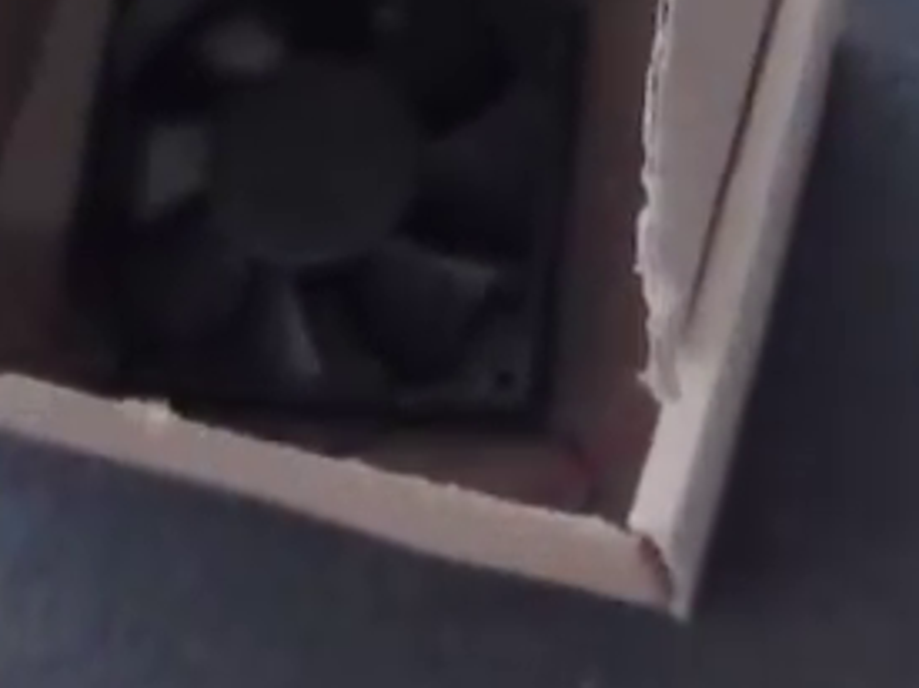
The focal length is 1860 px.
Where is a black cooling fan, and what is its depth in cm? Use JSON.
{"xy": [332, 125], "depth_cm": 34.0}
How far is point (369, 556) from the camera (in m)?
0.35
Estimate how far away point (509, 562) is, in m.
0.34
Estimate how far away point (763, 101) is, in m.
0.28
